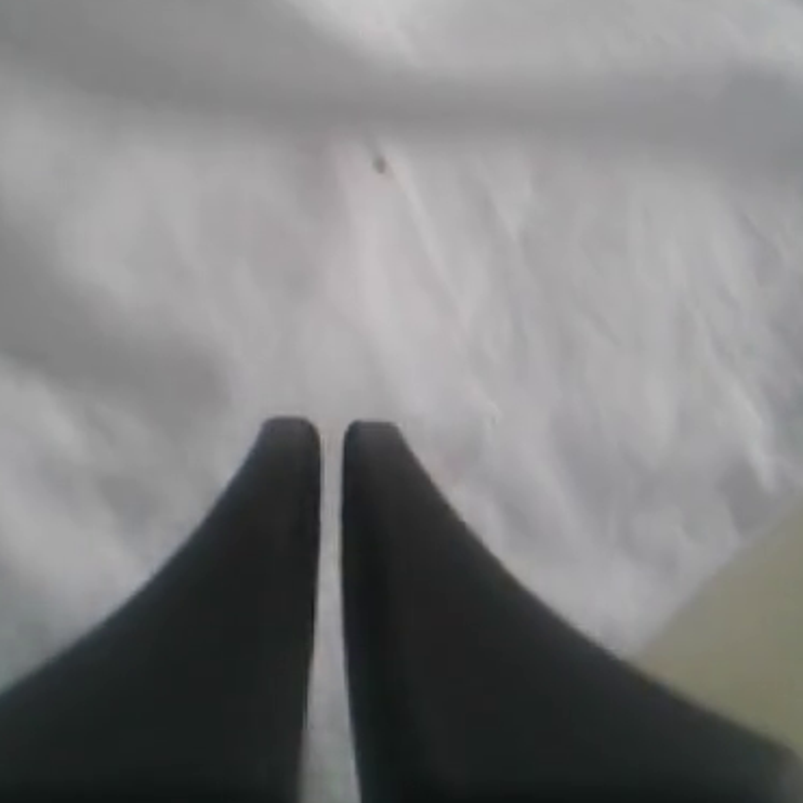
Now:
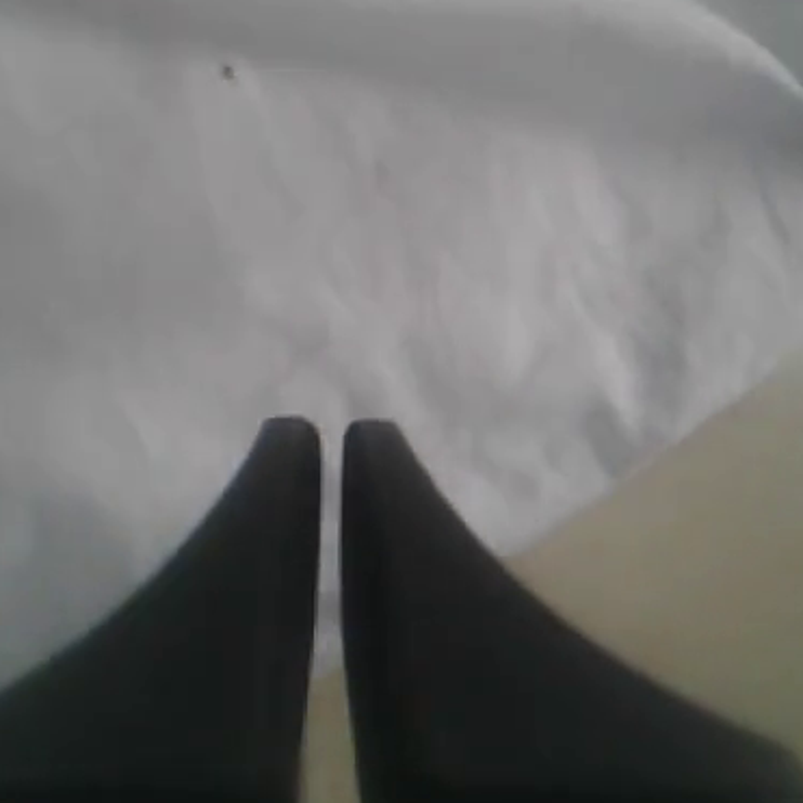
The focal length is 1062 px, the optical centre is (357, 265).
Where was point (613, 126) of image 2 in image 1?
[749, 165]
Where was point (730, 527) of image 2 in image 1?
out of view
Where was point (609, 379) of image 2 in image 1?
[744, 435]
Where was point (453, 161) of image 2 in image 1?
[596, 225]
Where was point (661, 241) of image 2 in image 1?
[793, 282]
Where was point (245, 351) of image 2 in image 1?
hidden
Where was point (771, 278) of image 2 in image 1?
out of view
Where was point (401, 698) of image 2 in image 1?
on the gripper
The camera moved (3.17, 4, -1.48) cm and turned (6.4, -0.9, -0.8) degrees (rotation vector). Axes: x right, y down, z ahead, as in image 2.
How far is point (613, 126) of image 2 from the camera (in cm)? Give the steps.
In image 1: (749, 165)
Lens distortion: small
Without the rotation = (749, 165) rotated by (-6.4, 0.9, 0.8) degrees = (767, 289)
Parallax in y = 289 - 126 = 163 px
Pixels from centre = 289 - 265 = 24 px
Depth = (focal length * move down - pixels from centre * move ahead) / parallax = (1062 * 4 - 24 * (-1.48)) / 163 = (4248 - (-35.52)) / 163 = 4283.52 / 163 = 26.3 cm
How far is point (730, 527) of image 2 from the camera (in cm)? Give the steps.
In image 1: out of view, so can't triangulate
Depth by eye ~ 28.1 cm
